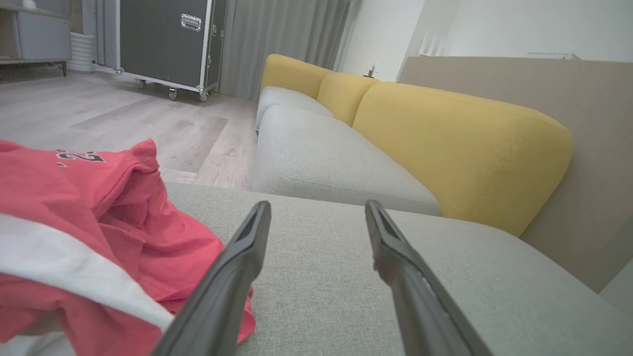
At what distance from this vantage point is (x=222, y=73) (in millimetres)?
3142

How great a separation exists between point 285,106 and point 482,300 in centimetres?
137.7

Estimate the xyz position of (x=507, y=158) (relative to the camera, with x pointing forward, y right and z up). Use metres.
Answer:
(0.673, 0.543, 0.086)

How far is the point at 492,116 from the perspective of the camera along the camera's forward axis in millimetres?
727

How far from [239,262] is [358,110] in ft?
5.515

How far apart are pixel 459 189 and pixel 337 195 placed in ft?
1.373

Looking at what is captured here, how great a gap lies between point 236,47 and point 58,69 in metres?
1.812

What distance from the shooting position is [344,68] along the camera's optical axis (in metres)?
2.920

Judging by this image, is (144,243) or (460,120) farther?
(460,120)

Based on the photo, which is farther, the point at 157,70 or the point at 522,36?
the point at 157,70

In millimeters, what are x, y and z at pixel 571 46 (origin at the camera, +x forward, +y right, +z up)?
(981, 1115, 626)

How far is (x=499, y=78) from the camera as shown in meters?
1.031

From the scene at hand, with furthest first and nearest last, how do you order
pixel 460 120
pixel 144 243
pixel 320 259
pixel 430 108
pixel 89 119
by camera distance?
pixel 89 119 → pixel 430 108 → pixel 460 120 → pixel 320 259 → pixel 144 243

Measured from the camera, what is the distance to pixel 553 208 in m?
0.766

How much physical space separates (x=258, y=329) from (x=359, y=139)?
1.099 metres

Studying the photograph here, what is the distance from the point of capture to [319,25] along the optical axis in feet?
10.257

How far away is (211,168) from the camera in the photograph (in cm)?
125.0

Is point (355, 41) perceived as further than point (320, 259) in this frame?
Yes

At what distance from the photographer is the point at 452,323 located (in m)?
0.063

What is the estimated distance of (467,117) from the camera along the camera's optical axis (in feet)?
2.632

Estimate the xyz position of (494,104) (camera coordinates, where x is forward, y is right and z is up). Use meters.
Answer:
(0.771, 0.580, 0.278)

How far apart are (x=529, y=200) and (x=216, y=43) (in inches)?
114.83

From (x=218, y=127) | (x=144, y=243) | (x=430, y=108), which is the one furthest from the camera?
(x=218, y=127)
